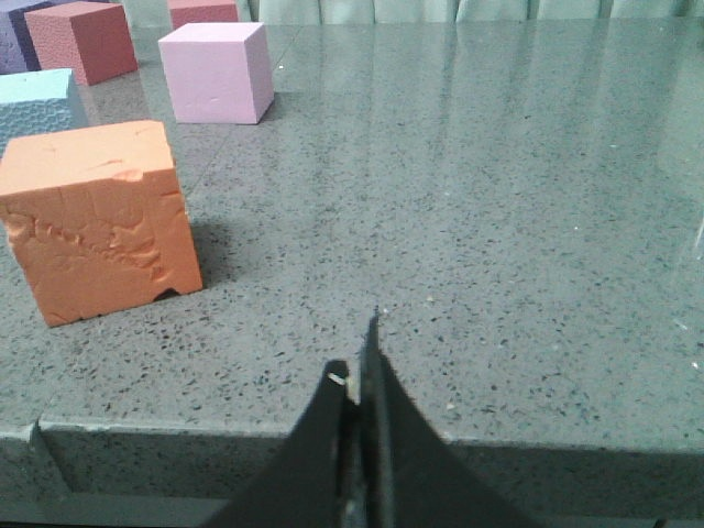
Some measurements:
<question>Checking: how far is the grey speckled table at (495, 220) from the dented orange cube at (100, 220) in inches? Leave out the unit.</question>
<answer>7.3</answer>
<question>Checking: how far is the red cube at (83, 37) from the point at (393, 130) in inches? Leave out the unit.</question>
<answer>11.9</answer>
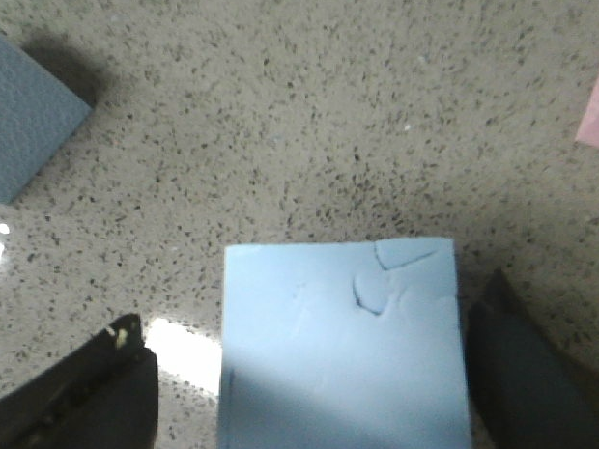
<question>Checking: how far is the block at (341, 347) from the point at (261, 194) in inches? Leave out the unit.</question>
<answer>3.7</answer>
<question>Checking: how far is the point at (104, 94) from the point at (185, 282) in inches? Leave out the unit.</question>
<answer>3.9</answer>
